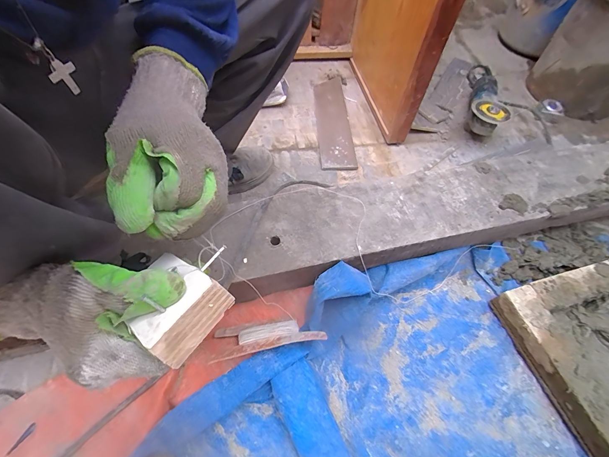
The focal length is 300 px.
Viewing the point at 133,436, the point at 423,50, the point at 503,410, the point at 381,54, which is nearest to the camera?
the point at 133,436

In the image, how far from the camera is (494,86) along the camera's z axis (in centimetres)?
77.5

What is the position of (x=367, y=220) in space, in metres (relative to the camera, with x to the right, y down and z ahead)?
(0.105, -0.014, 0.501)

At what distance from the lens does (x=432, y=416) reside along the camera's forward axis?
44.8 centimetres

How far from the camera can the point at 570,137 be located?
0.784 metres

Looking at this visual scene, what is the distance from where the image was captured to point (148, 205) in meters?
0.203

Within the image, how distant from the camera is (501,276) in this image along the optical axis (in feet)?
1.849

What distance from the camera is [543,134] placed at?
0.770 m

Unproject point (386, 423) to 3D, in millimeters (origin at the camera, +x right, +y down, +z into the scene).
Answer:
(119, 285, 433)

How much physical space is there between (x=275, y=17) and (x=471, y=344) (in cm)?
58.1

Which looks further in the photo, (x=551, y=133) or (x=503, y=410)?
(x=551, y=133)

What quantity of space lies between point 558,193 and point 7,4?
737mm

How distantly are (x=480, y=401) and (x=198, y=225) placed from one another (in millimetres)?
505

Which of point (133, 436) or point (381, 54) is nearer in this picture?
point (133, 436)

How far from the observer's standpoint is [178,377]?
44.4 centimetres

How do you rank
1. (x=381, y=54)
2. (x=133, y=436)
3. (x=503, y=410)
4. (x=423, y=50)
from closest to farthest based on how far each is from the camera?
1. (x=133, y=436)
2. (x=503, y=410)
3. (x=423, y=50)
4. (x=381, y=54)

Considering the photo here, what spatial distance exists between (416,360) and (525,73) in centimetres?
89.6

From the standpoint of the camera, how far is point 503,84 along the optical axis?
0.897m

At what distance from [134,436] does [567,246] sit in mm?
820

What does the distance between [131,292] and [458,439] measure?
1.610 ft

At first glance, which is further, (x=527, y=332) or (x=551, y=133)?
(x=551, y=133)

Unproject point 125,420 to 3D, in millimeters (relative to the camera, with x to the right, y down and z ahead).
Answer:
(-251, 268, 416)

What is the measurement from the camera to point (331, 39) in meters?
0.926
